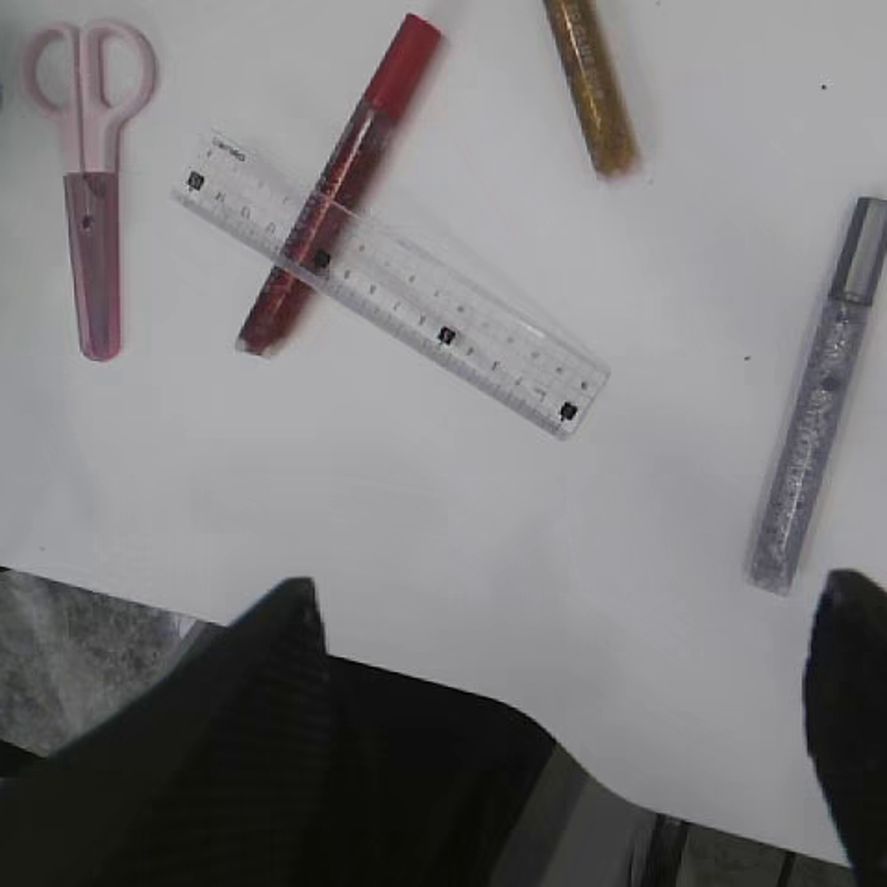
Prompt: To stop the silver glitter glue near x=821, y=393 from being pushed sideways into the red glue near x=339, y=182, which side of the silver glitter glue near x=821, y=393 should a stopper go on, left or right, as the camera sees it?
Response: Left

Prompt: If the photo is flipped horizontally, on which side of the red glue near x=339, y=182 would the gold glue near x=589, y=78 appear: right or left?
Response: Left

Prompt: If the picture were rotated 90 degrees to the left, would the gold glue near x=589, y=78 sit above or below the silver glitter glue near x=821, y=393?
Response: Below

